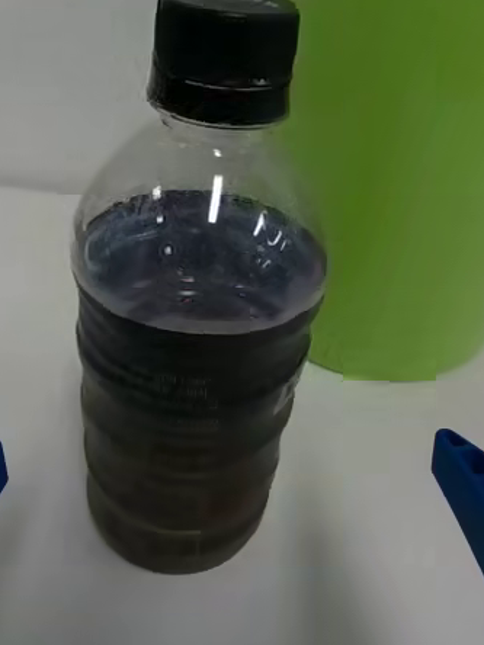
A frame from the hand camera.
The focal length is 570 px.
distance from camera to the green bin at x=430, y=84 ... 0.201 m
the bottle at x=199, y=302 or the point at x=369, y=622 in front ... the bottle at x=199, y=302
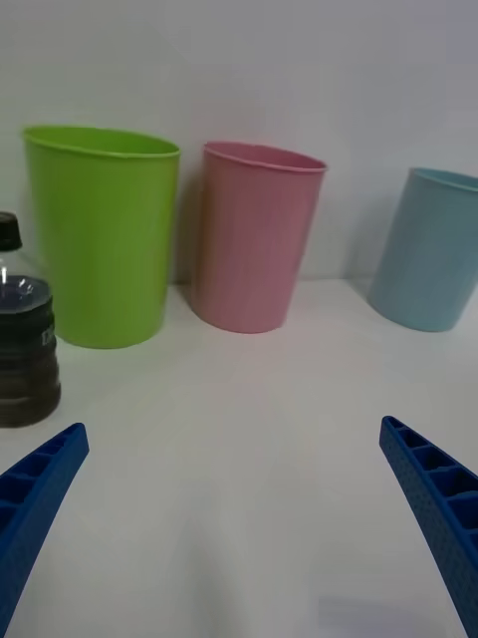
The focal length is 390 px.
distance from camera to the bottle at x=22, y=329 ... 0.299 m
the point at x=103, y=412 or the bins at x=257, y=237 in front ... the point at x=103, y=412
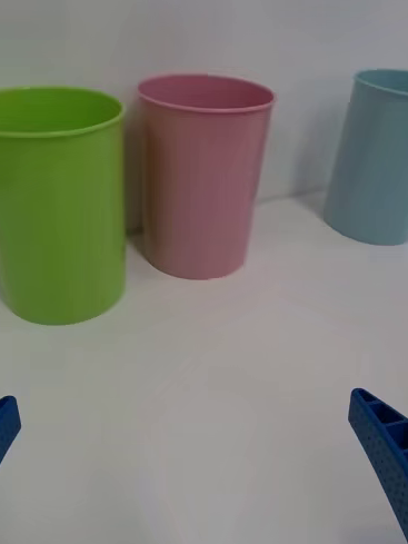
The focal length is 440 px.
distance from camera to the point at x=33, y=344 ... 0.472 m
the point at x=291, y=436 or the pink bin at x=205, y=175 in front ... the point at x=291, y=436
